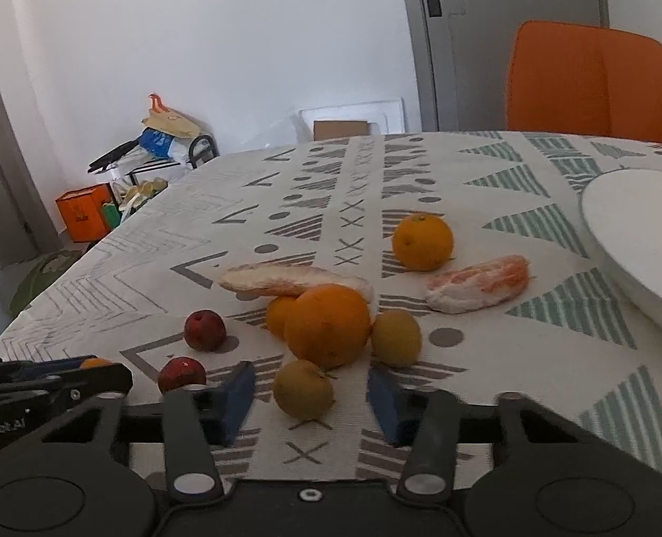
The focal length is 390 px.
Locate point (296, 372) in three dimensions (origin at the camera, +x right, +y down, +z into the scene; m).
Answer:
(-0.015, 0.045, 0.167)

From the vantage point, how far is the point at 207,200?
16.31 inches

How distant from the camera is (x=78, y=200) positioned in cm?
201.2

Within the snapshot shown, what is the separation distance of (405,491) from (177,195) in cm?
46.4

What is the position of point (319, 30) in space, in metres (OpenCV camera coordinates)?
(-0.038, -0.997, 1.432)

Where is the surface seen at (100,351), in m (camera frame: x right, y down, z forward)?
(-0.154, 0.056, 0.229)

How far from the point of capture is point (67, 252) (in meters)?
2.178

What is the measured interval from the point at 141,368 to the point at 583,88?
79.7 cm

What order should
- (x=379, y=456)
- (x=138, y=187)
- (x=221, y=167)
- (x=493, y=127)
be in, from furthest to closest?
(x=138, y=187) > (x=493, y=127) > (x=221, y=167) > (x=379, y=456)

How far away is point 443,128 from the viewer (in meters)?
1.561

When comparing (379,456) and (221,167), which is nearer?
(379,456)

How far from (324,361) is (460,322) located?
0.254 ft

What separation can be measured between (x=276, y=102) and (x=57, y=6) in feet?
4.864

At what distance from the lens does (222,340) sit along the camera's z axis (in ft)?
0.717

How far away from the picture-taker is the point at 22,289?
6.263 feet

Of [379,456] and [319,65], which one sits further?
[319,65]

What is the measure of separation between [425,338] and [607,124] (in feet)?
2.304

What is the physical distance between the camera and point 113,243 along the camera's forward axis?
0.371 metres

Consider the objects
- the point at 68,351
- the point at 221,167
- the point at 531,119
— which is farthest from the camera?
the point at 531,119

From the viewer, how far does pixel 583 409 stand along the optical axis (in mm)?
143

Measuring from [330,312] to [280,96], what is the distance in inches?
65.94

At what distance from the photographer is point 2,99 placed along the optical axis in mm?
1581

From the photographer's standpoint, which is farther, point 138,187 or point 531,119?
point 138,187
